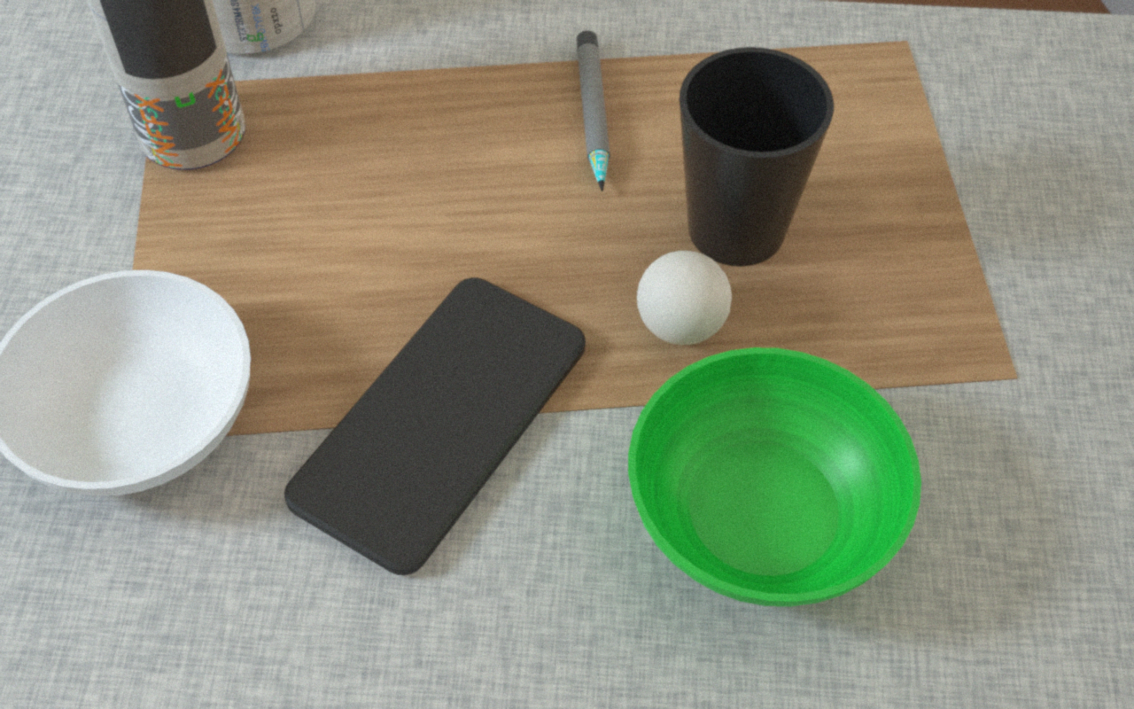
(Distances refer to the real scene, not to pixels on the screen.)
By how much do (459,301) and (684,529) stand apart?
150 mm

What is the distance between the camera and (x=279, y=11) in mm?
714

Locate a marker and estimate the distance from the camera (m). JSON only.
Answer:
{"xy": [593, 104], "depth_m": 0.696}

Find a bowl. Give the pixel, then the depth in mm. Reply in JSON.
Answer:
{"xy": [120, 382], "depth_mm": 609}

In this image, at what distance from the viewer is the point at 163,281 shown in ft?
1.992

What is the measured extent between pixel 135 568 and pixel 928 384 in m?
0.348

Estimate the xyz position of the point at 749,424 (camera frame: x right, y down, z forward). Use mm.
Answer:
(78, 30, 592)

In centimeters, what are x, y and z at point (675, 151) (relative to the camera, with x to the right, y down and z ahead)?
(5.4, -10.1, 69.3)

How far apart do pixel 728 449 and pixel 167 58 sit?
1.001 feet

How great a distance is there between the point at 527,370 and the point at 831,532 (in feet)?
0.485

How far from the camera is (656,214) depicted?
0.669m

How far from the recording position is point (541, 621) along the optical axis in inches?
21.63

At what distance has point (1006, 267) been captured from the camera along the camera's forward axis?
2.139 feet

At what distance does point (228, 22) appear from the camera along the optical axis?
0.709 m

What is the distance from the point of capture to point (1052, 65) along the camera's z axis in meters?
0.730

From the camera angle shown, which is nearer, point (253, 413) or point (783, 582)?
point (783, 582)

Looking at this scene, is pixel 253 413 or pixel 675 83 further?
pixel 675 83

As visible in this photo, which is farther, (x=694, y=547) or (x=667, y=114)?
(x=667, y=114)

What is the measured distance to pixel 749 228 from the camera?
622 millimetres
